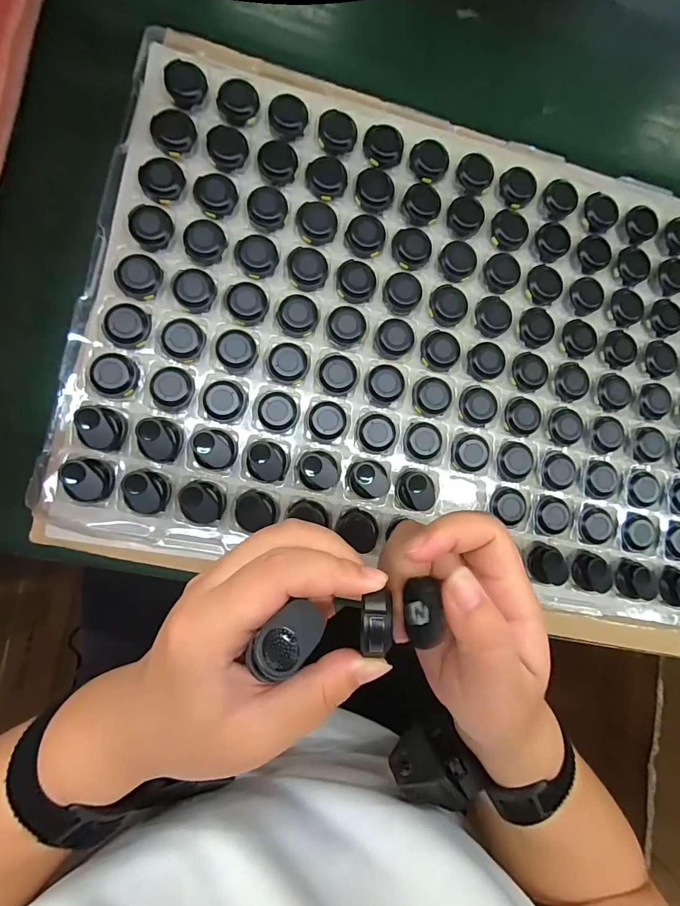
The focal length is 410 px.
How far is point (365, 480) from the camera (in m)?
0.28
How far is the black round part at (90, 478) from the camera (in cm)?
26.7
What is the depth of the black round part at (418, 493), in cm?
29.9
